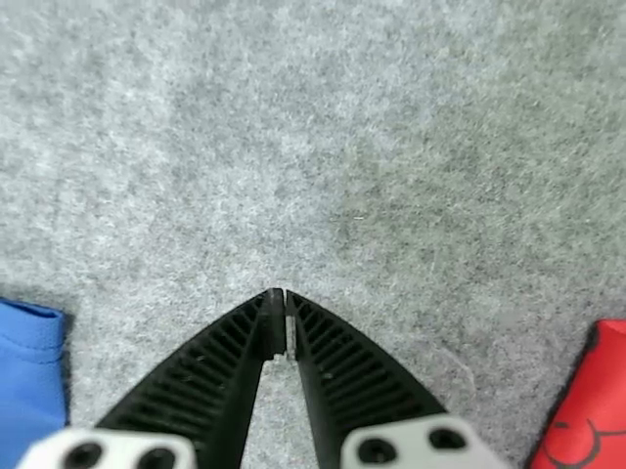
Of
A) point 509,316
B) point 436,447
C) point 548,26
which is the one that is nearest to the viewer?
point 436,447

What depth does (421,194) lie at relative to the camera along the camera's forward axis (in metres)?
0.144

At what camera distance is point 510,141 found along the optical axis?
5.52 inches

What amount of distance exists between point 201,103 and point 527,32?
97 millimetres

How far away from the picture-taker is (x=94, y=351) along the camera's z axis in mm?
158

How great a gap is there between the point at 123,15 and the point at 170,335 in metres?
0.102

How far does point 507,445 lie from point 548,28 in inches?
6.00

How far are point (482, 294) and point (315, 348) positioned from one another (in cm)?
8.1

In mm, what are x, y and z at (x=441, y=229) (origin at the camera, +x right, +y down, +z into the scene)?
(47, 0, 148)

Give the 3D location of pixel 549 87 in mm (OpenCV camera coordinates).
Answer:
(75, -43, 135)

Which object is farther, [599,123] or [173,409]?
[599,123]

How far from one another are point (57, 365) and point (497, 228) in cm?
15.8

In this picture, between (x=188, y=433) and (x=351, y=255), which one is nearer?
(x=188, y=433)

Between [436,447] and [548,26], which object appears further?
[548,26]

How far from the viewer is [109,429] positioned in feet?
0.255

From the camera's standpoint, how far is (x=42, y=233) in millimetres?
144

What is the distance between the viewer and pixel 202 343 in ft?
0.342

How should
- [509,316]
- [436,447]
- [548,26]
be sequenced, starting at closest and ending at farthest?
[436,447]
[548,26]
[509,316]

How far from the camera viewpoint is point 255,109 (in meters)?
0.132

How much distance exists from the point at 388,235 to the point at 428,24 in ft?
0.210

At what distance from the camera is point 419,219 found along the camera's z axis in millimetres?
146

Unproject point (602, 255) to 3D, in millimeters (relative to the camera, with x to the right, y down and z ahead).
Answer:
(103, 9, 154)

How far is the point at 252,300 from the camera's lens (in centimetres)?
12.2
